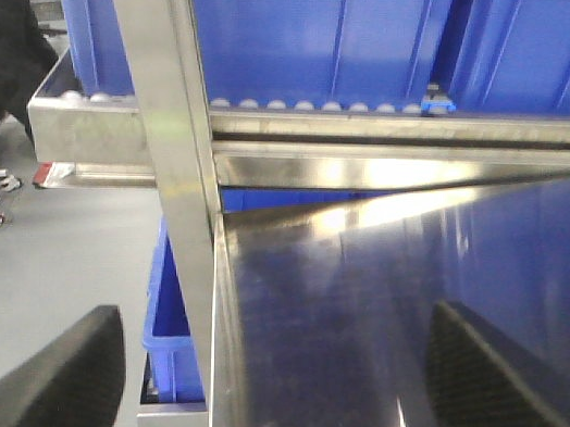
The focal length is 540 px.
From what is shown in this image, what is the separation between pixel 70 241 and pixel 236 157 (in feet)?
4.635

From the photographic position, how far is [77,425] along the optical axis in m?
0.094

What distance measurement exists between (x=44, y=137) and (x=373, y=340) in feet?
1.327

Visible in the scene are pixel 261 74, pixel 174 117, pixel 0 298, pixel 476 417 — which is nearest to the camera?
pixel 476 417

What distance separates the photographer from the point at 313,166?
0.593 metres

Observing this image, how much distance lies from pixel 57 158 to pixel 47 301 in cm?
114.1

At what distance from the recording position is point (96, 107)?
0.568 meters

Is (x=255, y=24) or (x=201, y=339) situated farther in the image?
(x=201, y=339)

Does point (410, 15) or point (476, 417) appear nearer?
point (476, 417)

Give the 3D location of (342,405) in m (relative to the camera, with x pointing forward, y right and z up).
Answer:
(0.397, 0.041, -0.140)

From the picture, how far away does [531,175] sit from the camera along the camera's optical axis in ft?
2.084

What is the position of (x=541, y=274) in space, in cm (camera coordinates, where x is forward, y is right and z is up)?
(49.4, 23.2, -5.5)

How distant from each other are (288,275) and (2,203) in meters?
1.811

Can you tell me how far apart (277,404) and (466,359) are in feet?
1.064

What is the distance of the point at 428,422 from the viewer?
1.257 feet

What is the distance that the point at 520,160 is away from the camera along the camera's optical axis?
24.75 inches

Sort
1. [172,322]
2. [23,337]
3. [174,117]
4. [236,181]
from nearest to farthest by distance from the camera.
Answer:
[174,117] < [236,181] < [172,322] < [23,337]

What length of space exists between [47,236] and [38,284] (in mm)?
241

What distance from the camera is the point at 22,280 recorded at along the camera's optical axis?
1.673 meters

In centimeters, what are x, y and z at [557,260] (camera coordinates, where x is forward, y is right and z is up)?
(50.9, 25.4, -4.4)

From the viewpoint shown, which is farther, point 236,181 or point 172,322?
point 172,322

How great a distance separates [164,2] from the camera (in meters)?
0.464

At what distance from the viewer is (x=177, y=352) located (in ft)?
2.739
